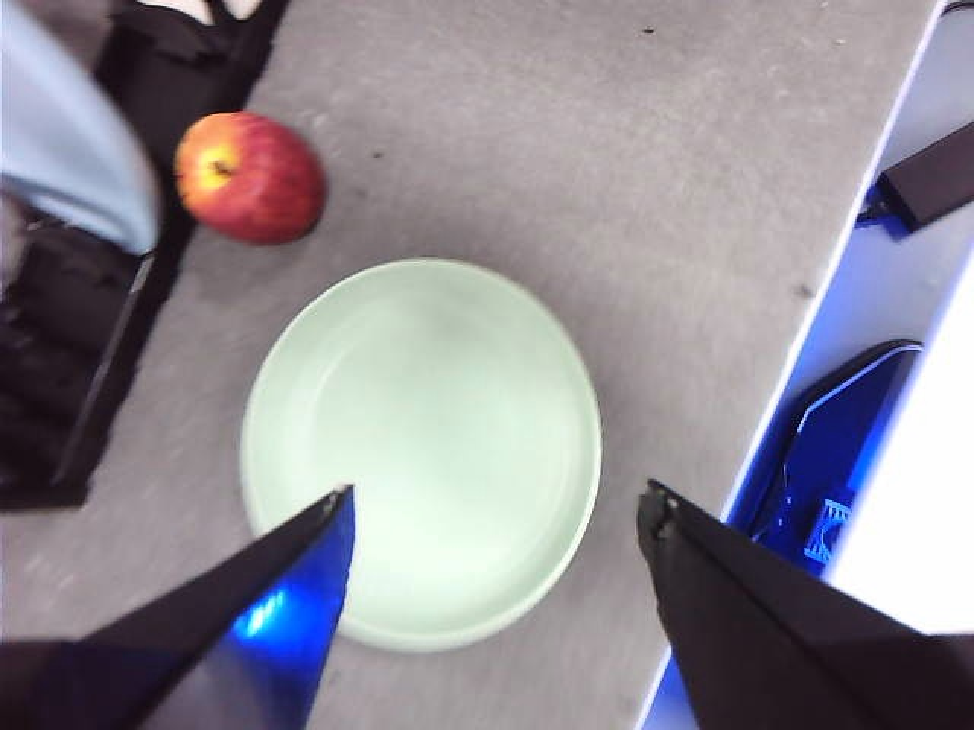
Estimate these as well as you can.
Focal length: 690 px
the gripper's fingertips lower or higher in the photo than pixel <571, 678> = higher
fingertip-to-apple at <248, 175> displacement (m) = left: 0.129; up: 0.038; forward: 0.255
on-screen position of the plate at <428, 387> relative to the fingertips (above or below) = above
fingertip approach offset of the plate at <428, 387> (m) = 0.238
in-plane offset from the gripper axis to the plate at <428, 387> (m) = left: 0.039; down: 0.073
